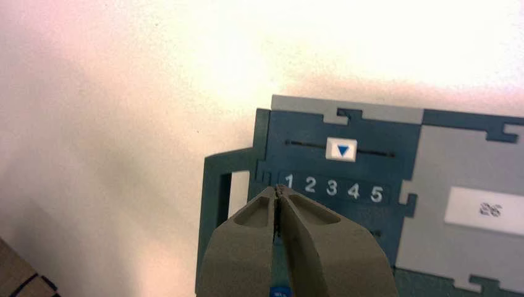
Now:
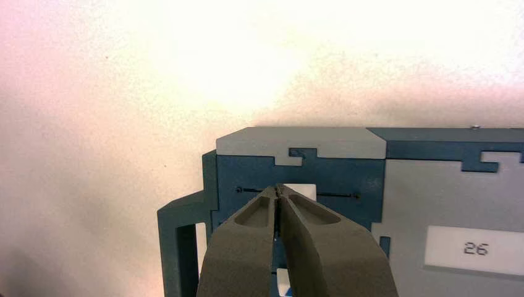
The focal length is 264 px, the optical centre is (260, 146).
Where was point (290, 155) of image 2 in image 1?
[337, 115]
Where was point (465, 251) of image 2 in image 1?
[481, 212]
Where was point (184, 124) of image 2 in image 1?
[222, 93]
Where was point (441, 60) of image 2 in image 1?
[465, 59]
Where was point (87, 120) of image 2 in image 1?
[127, 81]
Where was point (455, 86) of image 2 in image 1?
[474, 83]
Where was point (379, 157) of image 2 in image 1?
[416, 122]
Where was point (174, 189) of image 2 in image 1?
[203, 154]
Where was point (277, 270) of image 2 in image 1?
hidden
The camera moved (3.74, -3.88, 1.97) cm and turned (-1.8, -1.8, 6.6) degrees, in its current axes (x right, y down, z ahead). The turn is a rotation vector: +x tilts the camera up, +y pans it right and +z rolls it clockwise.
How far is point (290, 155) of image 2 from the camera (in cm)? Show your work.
In image 1: (337, 115)
Lens distortion: small
With the camera's turn undone = (337, 115) rotated by (1.8, 1.8, -6.6) degrees = (342, 97)
Shift in y = 97 − 155 = -58 px
Pixels from centre = 97 − 146 = -49 px
Depth = (focal length × move down − pixels from centre × move ahead) ÷ shift = (264 × (-3.88) − (-49) × 1.97) ÷ (-58) = (-1024.32 − (-96.53)) ÷ (-58) = -927.79 ÷ (-58) = 16.0 cm
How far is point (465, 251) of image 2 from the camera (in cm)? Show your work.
In image 1: (481, 212)
Lens distortion: small
With the camera's turn undone = (481, 212) rotated by (1.8, 1.8, -6.6) degrees = (500, 178)
Shift in y = 178 − 251 = -73 px
Pixels from centre = 178 − 146 = 32 px
Depth = (focal length × move down − pixels from centre × move ahead) ÷ shift = (264 × (-3.88) − 32 × 1.97) ÷ (-73) = (-1024.32 − 63.04) ÷ (-73) = -1087.36 ÷ (-73) = 14.9 cm
